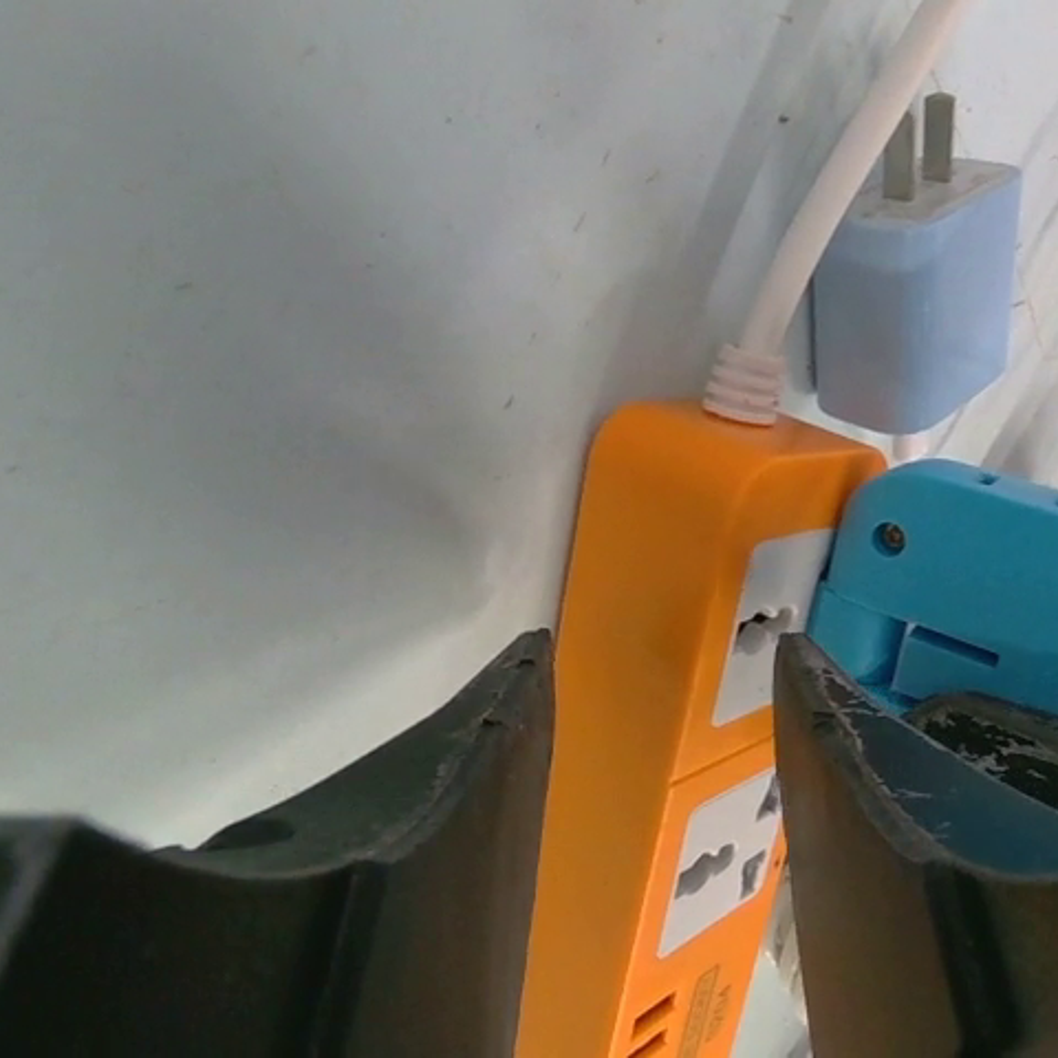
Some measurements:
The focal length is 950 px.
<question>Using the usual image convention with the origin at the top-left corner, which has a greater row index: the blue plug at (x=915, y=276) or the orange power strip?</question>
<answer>the orange power strip</answer>
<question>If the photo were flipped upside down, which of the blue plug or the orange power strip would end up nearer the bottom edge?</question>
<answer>the blue plug</answer>
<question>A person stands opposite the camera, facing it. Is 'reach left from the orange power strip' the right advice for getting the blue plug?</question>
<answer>yes</answer>
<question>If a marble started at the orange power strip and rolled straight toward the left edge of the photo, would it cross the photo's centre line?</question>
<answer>yes</answer>
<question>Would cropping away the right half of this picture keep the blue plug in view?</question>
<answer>no</answer>
